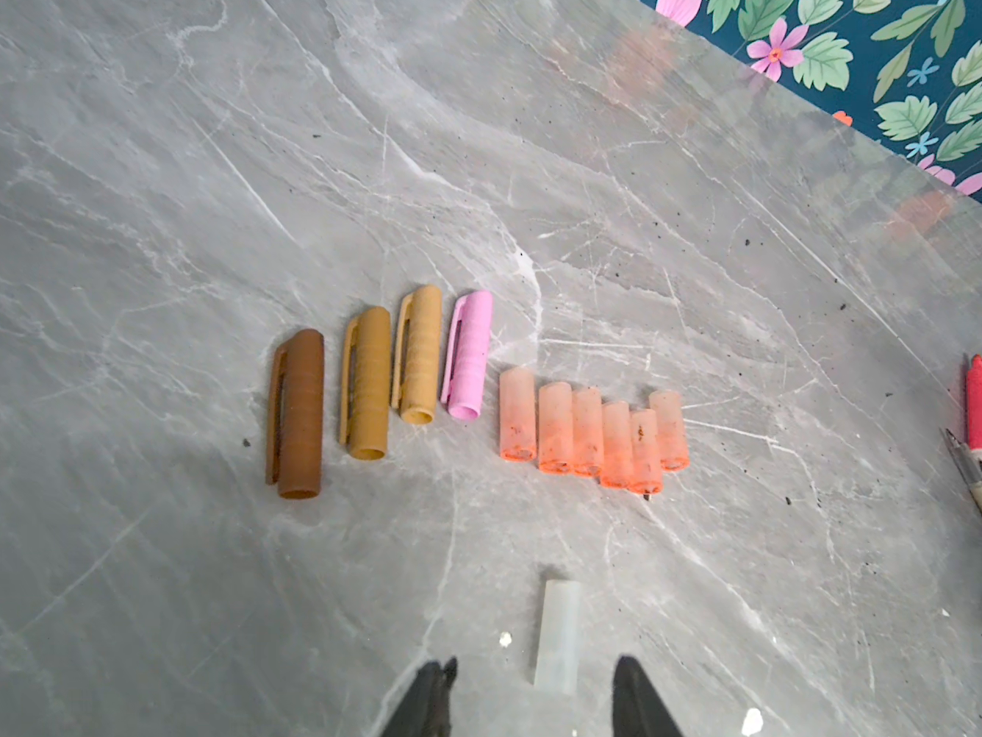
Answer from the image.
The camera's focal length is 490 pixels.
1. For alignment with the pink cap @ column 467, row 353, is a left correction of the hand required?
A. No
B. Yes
B. Yes
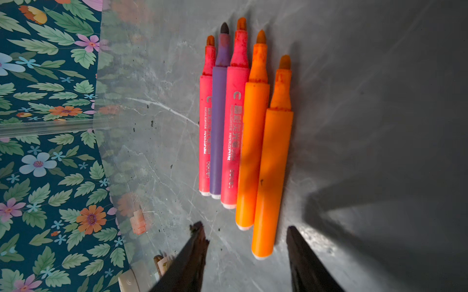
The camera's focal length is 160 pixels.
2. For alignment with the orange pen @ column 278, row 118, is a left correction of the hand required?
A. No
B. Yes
A. No
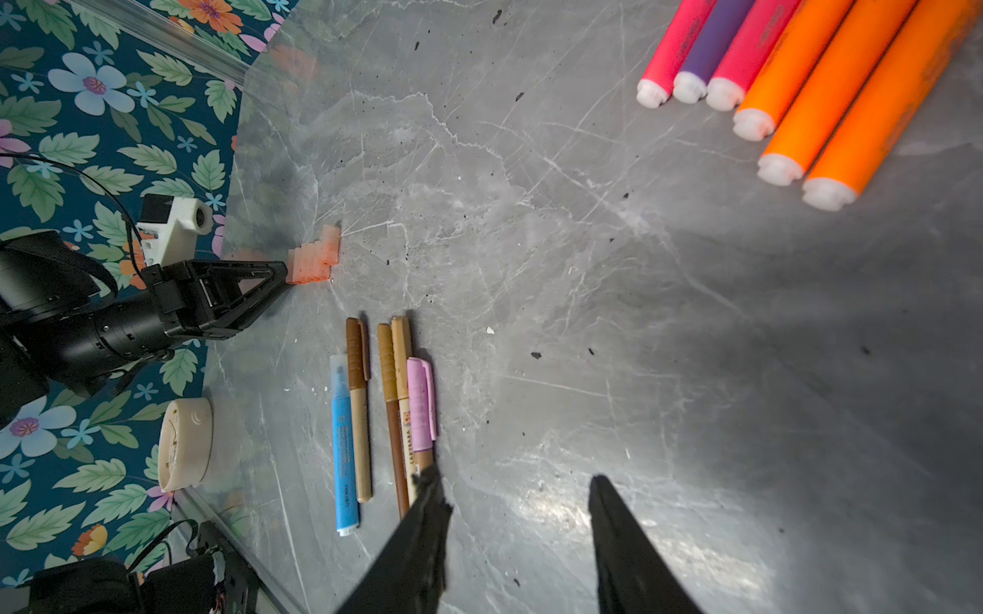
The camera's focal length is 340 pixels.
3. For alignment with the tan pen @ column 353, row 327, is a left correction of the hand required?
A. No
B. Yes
B. Yes
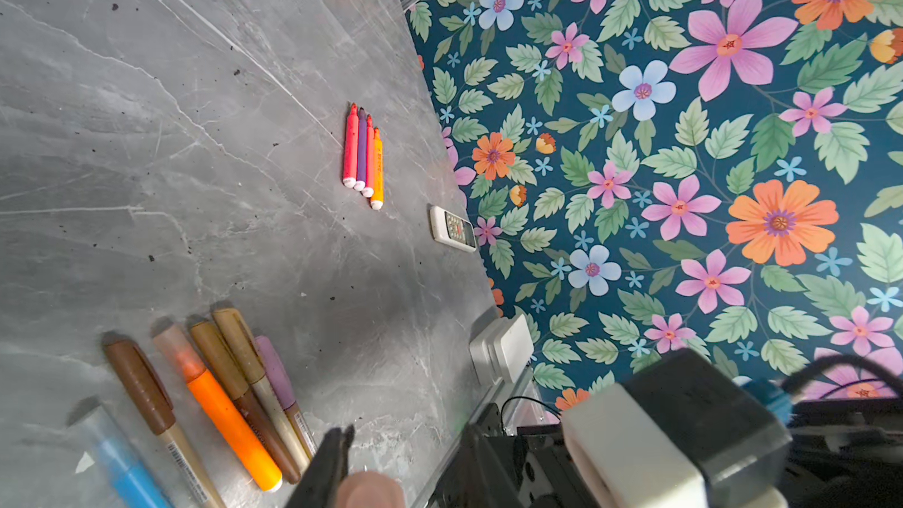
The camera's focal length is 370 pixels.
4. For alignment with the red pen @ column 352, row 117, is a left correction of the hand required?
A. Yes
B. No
A. Yes
